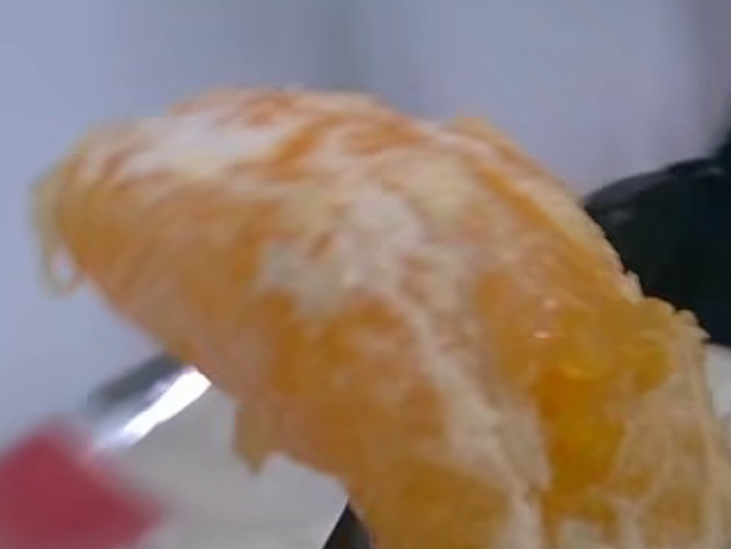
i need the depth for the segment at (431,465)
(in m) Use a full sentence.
The distance from the camera to the segment at (431,465) is 0.056 metres.
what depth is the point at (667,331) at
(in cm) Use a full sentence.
The camera is separated from the point at (667,331) by 6.5 centimetres.
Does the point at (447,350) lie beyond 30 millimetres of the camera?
yes
